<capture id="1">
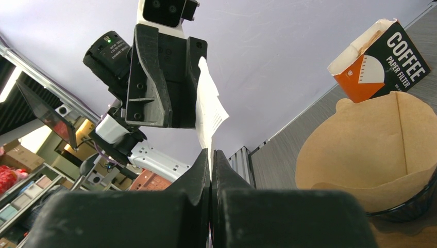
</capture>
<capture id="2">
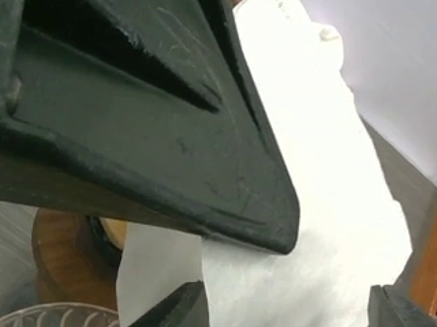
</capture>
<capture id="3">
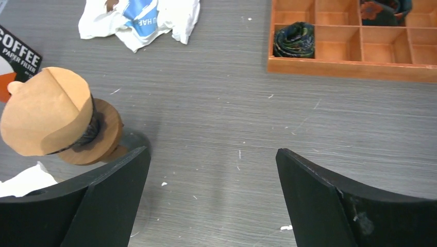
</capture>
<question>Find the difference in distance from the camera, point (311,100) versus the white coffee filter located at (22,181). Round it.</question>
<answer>About 24 cm</answer>
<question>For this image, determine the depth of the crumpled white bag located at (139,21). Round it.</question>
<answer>About 49 cm</answer>
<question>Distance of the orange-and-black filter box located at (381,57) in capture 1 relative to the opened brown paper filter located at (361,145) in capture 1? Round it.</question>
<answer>About 35 cm</answer>
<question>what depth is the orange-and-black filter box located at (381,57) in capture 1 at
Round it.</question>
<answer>About 41 cm</answer>
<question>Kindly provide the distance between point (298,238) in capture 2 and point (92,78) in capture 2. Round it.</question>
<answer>About 7 cm</answer>
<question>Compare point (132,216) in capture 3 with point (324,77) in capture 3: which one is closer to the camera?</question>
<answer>Point (132,216) in capture 3</answer>
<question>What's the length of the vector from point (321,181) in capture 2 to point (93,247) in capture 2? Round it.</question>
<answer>About 17 cm</answer>
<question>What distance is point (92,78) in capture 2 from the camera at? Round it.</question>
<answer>About 9 cm</answer>
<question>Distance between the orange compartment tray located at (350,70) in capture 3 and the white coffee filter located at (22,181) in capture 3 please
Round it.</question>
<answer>About 52 cm</answer>
